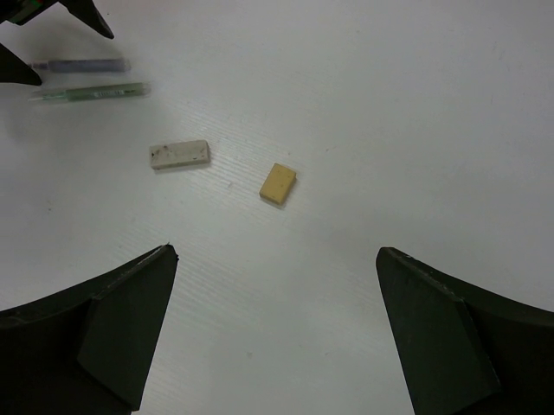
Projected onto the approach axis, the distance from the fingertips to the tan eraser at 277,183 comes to 132 millimeters.
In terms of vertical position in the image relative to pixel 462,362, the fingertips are further up.
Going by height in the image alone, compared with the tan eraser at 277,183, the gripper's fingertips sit lower.
